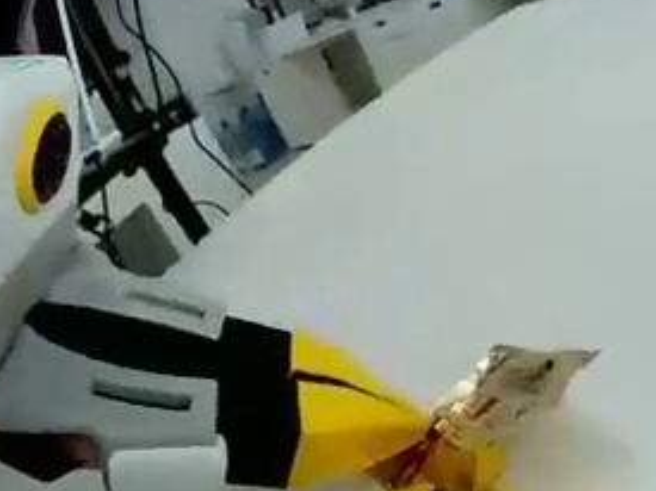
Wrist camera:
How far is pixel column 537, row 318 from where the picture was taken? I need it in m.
0.170 m
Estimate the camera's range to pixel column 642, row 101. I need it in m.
0.273 m
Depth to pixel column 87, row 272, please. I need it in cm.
15.5 cm
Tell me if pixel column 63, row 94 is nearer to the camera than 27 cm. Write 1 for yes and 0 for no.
1
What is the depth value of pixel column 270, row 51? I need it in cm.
335.9 cm
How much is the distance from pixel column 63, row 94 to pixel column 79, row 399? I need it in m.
0.073 m
